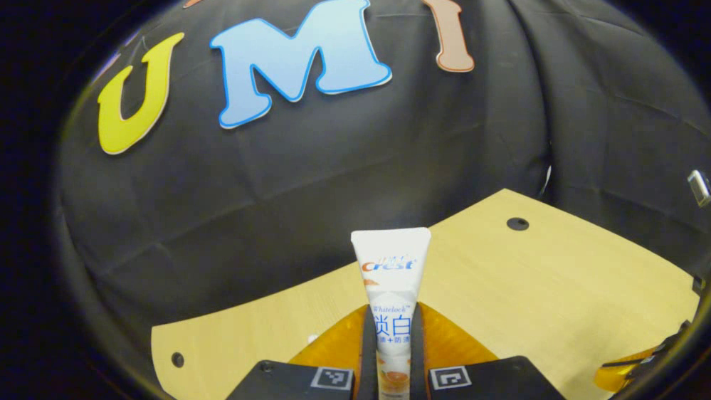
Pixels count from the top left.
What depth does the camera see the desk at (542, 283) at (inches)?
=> Around 11.1in.
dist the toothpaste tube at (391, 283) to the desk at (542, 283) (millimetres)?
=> Around 378mm.
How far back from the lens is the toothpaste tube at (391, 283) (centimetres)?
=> Around 11.9cm.
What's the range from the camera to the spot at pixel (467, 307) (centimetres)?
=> Around 30.2cm.
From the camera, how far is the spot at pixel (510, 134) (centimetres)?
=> Around 67.6cm.
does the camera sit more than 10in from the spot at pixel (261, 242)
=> Yes.
